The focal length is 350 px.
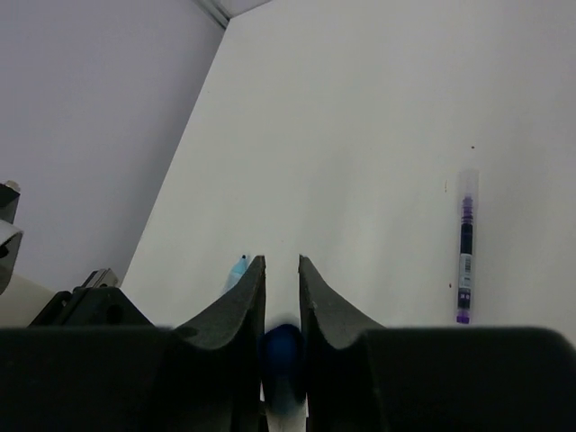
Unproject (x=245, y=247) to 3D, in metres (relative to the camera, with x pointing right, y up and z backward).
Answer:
(-0.055, -0.040, -0.475)

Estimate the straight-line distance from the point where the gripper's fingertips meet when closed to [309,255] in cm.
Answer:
26.0

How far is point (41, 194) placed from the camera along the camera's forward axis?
0.582m

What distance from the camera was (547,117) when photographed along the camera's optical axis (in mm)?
307

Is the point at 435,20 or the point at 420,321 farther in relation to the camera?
the point at 435,20

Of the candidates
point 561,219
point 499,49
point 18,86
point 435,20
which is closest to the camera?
point 561,219

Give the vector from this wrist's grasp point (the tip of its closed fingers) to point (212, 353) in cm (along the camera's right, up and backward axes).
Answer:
(-0.9, 0.1, 9.8)

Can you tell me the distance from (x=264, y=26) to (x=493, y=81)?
18.38 inches

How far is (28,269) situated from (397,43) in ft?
2.167

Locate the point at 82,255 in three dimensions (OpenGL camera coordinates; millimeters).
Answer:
(-373, -70, -638)

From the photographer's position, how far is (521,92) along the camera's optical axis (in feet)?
1.079

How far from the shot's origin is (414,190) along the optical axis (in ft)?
1.174

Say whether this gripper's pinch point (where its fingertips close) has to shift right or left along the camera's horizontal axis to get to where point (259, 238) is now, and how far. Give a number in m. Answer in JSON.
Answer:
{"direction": "left", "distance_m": 0.033}

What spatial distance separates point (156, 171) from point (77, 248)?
0.211 metres

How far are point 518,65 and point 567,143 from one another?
0.329 ft

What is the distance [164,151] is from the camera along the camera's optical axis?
741 millimetres

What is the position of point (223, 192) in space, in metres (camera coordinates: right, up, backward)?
(-0.097, 0.039, -0.548)

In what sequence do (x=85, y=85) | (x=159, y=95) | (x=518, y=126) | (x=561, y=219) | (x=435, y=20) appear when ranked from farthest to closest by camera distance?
1. (x=159, y=95)
2. (x=85, y=85)
3. (x=435, y=20)
4. (x=518, y=126)
5. (x=561, y=219)

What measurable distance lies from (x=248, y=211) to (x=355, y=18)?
0.327 m

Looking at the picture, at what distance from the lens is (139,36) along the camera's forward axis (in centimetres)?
68.1

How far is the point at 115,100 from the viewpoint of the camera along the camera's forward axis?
0.658 meters

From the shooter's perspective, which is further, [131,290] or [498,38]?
[131,290]

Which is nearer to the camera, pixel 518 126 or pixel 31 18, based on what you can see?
pixel 518 126

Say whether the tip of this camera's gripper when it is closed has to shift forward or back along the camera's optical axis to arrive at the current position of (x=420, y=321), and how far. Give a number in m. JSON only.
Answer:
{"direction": "forward", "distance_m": 0.159}

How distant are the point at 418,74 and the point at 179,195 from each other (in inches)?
16.76

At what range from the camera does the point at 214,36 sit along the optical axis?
0.808m

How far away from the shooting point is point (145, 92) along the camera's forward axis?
0.700 metres
